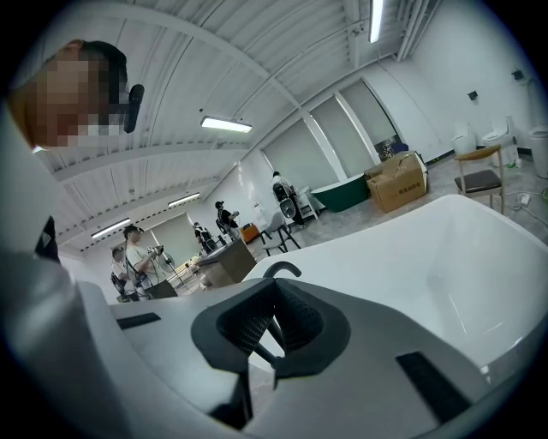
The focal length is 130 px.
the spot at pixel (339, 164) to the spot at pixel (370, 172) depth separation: 0.8m
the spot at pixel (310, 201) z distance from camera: 3.2m
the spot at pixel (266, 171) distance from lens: 4.0m
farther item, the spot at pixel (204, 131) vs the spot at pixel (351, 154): The spot at pixel (351, 154)
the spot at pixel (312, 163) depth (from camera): 3.3m
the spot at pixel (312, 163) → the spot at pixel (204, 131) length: 2.7m
